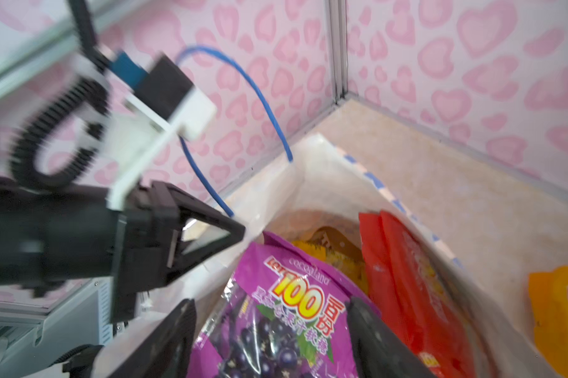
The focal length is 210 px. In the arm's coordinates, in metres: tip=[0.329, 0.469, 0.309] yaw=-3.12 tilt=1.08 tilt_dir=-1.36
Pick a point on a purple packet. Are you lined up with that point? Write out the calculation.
Purple packet: at (269, 293)
Going straight down, the gripper lands at: (311, 324)
Error right in the picture ≈ -0.033 m
Error up in the picture ≈ 0.024 m
Picture right, in the arm's axes = (cos(yaw), sin(yaw)) = (cos(-3.12), sin(-3.12)) = (-1.000, -0.022)
Picture up, in the arm's axes = (-sin(yaw), cos(yaw)) = (0.022, -1.000)
Move = error right · picture right + error up · picture up = -0.033 · (-1.000, -0.022) + 0.024 · (0.022, -1.000) = (0.034, -0.023) m
New position = tip + move = (0.329, 0.469) + (0.034, -0.023) = (0.363, 0.446) m
Distance to move = √(0.034² + (-0.023)²) = 0.041 m
Lined up (within 0.02 m)? 0.041 ≥ 0.02, so no
